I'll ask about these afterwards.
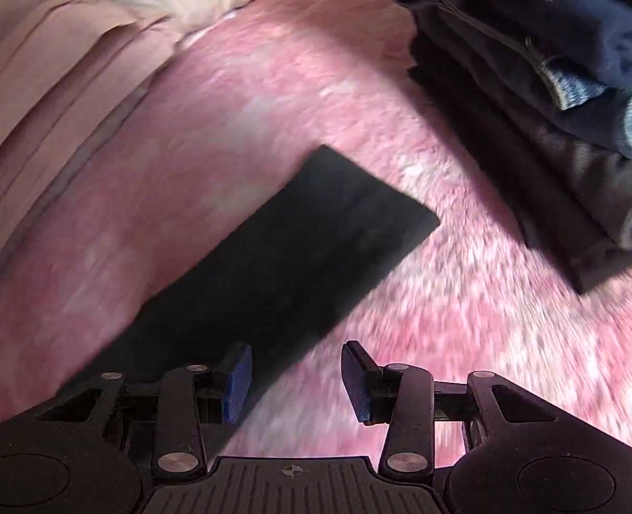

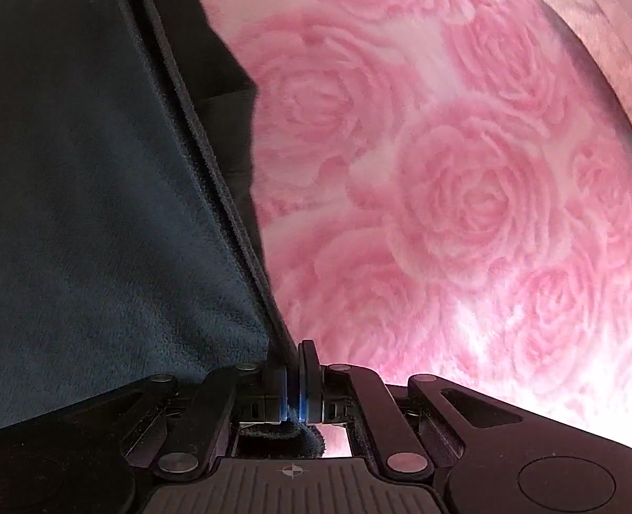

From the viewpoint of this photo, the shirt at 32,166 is 136mm away.
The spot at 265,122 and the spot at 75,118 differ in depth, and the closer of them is the spot at 75,118.
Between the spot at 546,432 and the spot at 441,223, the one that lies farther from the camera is the spot at 441,223.
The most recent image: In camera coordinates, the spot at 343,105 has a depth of 236mm.
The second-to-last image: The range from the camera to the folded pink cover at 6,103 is 303mm.
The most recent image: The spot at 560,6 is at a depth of 283mm.
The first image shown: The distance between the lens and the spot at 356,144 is 262mm.
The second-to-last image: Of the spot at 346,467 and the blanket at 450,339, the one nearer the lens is the spot at 346,467.
